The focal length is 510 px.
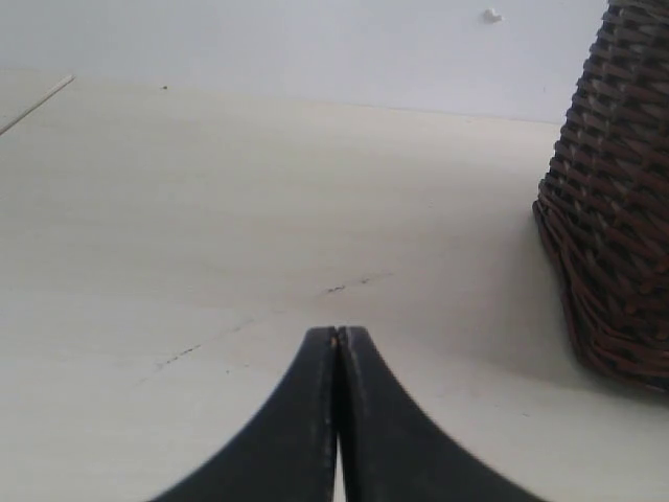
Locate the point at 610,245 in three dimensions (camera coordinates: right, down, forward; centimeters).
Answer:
(18.3, 1.1, 34.1)

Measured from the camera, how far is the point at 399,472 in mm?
64

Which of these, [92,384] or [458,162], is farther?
[458,162]

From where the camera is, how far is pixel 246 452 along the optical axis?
69mm

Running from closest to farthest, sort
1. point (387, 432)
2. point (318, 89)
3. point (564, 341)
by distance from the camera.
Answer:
point (387, 432) < point (564, 341) < point (318, 89)

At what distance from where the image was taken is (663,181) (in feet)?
0.986

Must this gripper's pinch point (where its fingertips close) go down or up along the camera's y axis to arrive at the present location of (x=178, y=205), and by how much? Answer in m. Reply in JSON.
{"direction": "up", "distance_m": 0.051}

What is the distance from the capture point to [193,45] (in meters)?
0.639

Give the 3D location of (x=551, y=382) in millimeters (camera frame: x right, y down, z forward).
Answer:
(138, 97, 327)

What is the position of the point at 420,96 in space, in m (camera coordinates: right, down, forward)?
(0.113, -0.168, 0.662)

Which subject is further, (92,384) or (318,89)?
(318,89)

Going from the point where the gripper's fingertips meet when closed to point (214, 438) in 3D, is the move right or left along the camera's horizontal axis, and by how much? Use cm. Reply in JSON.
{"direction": "left", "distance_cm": 6.5}

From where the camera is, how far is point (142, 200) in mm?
455

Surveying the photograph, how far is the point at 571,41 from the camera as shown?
61.1 cm

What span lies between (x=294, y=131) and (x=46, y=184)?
0.258 metres

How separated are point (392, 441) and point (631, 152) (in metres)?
0.323

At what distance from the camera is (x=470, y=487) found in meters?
0.060

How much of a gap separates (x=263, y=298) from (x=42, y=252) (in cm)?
17.2

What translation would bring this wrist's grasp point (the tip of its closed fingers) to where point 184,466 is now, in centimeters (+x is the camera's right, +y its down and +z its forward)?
(-7.7, 9.0, 14.6)

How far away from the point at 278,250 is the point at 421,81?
13.76 inches

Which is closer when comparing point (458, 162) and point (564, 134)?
point (564, 134)

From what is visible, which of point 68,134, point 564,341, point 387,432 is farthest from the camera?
point 68,134

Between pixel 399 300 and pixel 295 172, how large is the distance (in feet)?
0.652

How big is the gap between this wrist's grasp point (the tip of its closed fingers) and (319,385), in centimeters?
3.1

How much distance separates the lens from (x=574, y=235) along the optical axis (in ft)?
1.282

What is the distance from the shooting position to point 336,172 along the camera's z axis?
1.719 feet

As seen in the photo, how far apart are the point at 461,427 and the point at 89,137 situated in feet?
1.496
